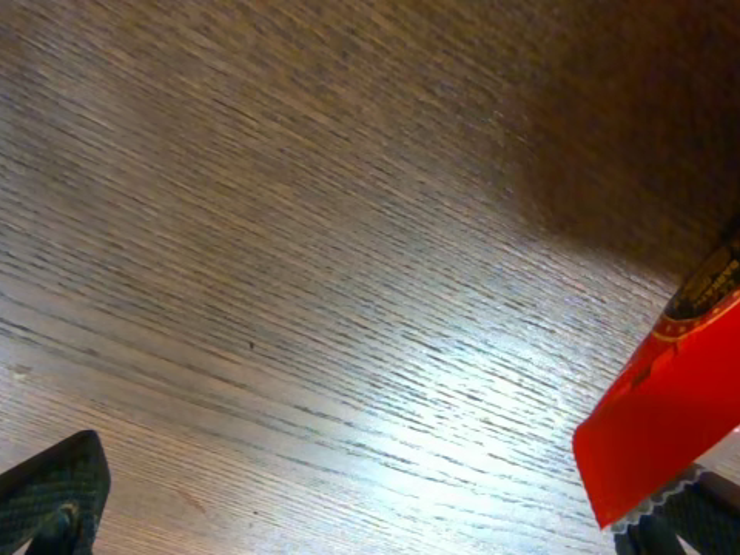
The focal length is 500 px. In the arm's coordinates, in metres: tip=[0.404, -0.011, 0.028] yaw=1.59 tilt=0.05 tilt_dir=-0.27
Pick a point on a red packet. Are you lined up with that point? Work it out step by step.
Red packet: at (736, 369)
Where the gripper would land: (355, 338)
Gap right in the picture ≈ 0.056 m
Gap up in the picture ≈ 0.031 m, after correcting for the viewing angle (in raw pixels, the point is below the landing spot)
Picture right, in the arm's axes = (cos(yaw), sin(yaw)) = (cos(1.59), sin(1.59)) = (-0.019, 1.000)
Picture up, in the arm's axes = (-sin(yaw), cos(yaw)) = (-1.000, -0.019)
Move = gap right × picture right + gap up × picture up = 0.056 × (-0.019, 1.000) + 0.031 × (-1.000, -0.019) = (-0.032, 0.055) m
Goal = tip + move = (0.404, -0.011) + (-0.032, 0.055) = (0.372, 0.044) m
Distance to move = √((-0.032)² + 0.055²) = 0.064 m
Lined up (within 0.02 m)? 0.064 ≥ 0.02, so no
